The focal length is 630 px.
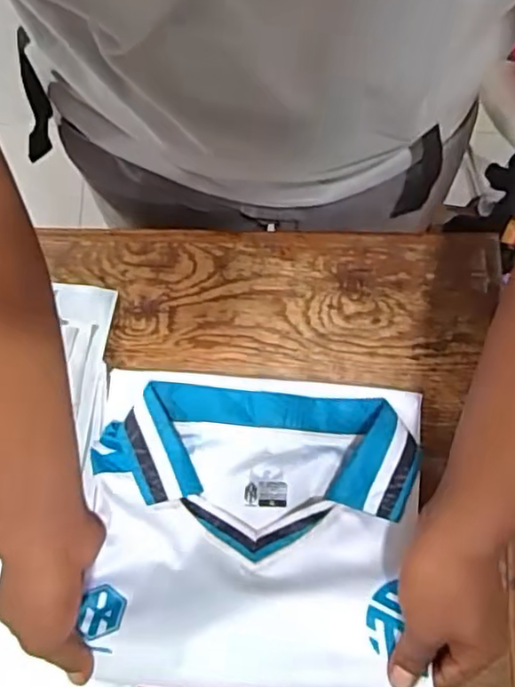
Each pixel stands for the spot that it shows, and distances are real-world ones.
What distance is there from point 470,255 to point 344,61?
1.146 feet

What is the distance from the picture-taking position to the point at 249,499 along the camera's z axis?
0.513 metres

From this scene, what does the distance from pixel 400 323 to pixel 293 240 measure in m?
0.127

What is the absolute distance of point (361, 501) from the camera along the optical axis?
49.9 centimetres

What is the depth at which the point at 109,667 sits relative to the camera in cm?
45.5

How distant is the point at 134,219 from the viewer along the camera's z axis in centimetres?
64.6

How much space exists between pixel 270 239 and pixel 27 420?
30.6 centimetres

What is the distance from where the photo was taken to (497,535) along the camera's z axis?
37.7 centimetres

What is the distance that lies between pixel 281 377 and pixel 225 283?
103 millimetres

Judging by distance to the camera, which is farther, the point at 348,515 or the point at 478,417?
the point at 348,515

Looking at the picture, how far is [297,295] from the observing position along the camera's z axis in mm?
583

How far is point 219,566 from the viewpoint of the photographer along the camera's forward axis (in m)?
0.494

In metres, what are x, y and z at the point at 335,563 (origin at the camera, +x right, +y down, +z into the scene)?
(0.061, 0.171, 0.485)

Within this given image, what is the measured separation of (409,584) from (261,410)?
188mm

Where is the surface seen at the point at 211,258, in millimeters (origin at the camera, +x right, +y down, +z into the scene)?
(-42, -79, 591)

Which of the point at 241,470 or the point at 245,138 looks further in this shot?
the point at 241,470

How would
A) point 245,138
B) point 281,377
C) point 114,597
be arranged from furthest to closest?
point 281,377, point 114,597, point 245,138

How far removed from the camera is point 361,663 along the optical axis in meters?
0.453

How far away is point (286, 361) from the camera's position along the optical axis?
1.878ft

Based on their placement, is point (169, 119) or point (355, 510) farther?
point (355, 510)

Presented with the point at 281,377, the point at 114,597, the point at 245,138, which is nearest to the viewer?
the point at 245,138

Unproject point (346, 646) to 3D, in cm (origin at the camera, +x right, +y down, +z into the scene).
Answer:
(6.6, 22.4, 45.8)

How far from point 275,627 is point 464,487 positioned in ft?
0.626
